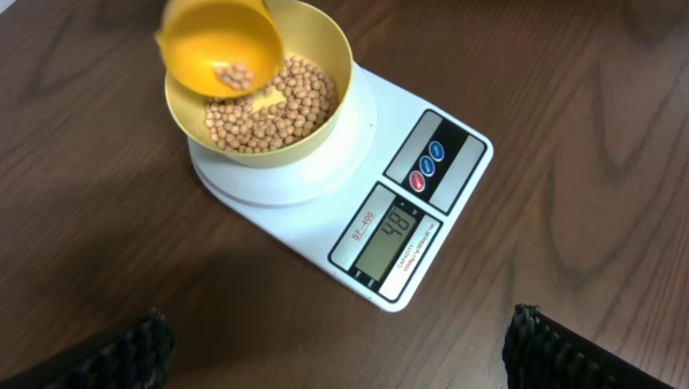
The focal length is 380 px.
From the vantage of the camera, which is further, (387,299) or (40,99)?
(40,99)

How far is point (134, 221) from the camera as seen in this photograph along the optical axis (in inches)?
11.34

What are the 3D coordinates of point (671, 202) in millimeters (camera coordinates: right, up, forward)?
(246, -6, 280)

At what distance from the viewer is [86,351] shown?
0.070 metres

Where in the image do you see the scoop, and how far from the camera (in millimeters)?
[219, 43], 230 millimeters

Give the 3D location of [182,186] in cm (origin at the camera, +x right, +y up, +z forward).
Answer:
(-12.9, 0.6, 29.8)

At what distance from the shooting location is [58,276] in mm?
274

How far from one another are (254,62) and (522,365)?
21.8 cm

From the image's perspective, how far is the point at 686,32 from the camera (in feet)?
1.109

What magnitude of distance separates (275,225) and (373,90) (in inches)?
5.13

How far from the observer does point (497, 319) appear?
253 millimetres

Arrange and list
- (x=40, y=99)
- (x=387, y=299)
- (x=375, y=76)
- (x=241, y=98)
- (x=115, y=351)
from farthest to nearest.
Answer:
(x=40, y=99) > (x=375, y=76) > (x=241, y=98) > (x=387, y=299) > (x=115, y=351)

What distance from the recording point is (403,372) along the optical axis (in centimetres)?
24.3

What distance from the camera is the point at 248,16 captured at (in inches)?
8.57

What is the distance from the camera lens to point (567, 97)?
0.317 metres

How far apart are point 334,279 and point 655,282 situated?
0.224 metres

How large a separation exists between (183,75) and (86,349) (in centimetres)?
18.8

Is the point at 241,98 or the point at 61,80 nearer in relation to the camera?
the point at 241,98
